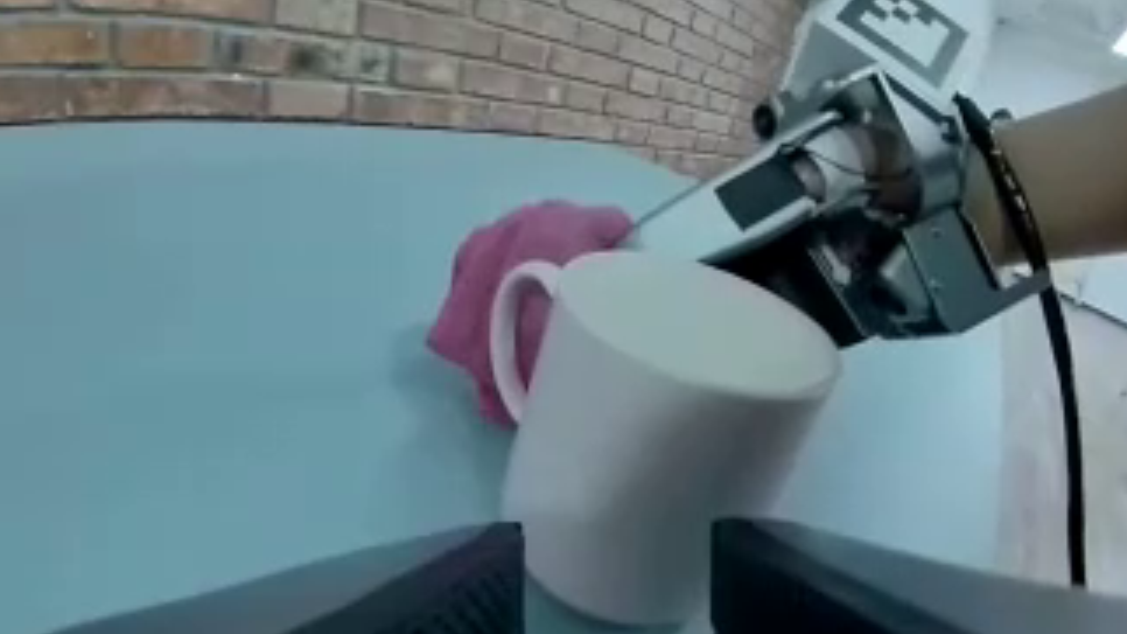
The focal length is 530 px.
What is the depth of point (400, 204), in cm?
43.4
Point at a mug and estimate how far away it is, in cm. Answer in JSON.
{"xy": [656, 415], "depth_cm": 11.1}
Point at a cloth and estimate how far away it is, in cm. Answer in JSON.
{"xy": [474, 292], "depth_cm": 20.1}
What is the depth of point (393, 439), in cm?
19.1
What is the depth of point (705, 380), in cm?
10.8
